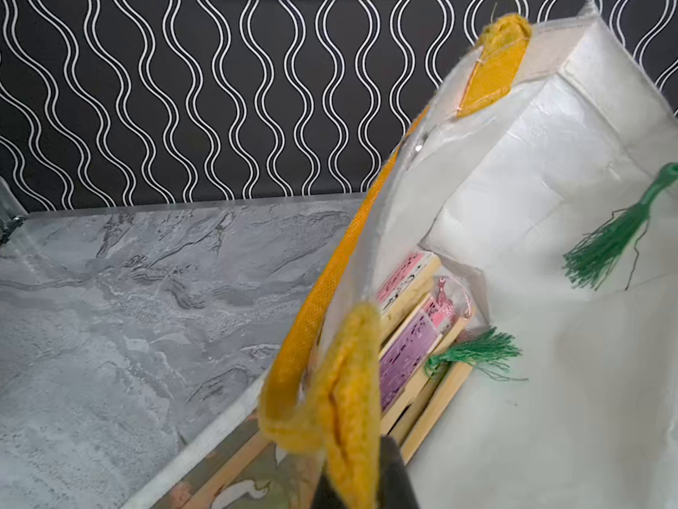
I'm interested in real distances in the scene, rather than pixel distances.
Prompt: What distance separates point (338, 191) from point (609, 91)?
Response: 364 mm.

Prompt: Could you estimate how far point (338, 191) is from the camera?
Response: 532 mm.

Prompt: Determine the distance from point (605, 119) to point (425, 495).
Response: 236 mm.

Prompt: Between point (124, 185) and point (609, 91), what's closest to the camera?
Response: Point (609, 91).

Prompt: Need depth of point (425, 495) from the camera.
Response: 251 mm.

Prompt: Which is at less depth: point (504, 388) or point (605, 119)?
Response: Point (605, 119).

